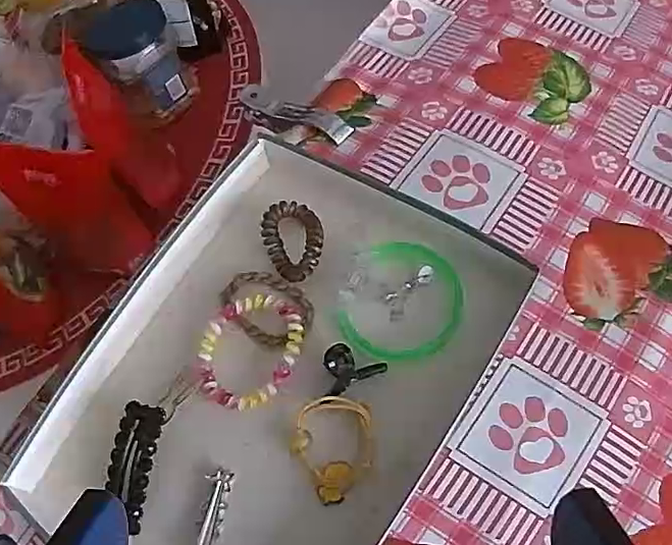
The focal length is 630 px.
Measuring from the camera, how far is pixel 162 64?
0.686 m

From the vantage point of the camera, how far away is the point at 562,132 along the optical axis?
1.418 feet

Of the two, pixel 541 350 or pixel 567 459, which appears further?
pixel 541 350

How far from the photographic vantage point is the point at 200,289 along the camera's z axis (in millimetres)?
411

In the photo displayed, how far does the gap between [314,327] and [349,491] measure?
10.3cm

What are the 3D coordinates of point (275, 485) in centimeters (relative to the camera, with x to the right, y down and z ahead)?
(-3.5, 12.2, 34.5)

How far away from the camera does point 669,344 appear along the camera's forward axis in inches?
13.90

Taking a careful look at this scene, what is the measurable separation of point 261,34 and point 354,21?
7.68 inches

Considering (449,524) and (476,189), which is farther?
(476,189)

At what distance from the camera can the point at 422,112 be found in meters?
0.459

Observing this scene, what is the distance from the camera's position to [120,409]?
1.250 feet

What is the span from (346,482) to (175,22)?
0.630 meters

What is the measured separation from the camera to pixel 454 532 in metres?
0.326

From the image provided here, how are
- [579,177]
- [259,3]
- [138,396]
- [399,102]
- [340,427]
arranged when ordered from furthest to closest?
[259,3] → [399,102] → [579,177] → [138,396] → [340,427]

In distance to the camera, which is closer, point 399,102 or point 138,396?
point 138,396

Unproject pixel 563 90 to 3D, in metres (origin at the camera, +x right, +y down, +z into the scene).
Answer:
(0.175, -0.144, 0.451)

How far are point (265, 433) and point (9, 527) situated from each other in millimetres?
191

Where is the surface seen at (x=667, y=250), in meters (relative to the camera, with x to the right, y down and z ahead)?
(0.222, -0.019, 0.381)

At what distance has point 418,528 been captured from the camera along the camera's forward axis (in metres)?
0.330

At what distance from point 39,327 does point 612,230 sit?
565 millimetres

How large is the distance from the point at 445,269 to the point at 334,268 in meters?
0.071

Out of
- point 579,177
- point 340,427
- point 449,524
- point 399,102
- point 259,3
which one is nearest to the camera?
point 449,524

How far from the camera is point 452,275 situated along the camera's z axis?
37.9 centimetres
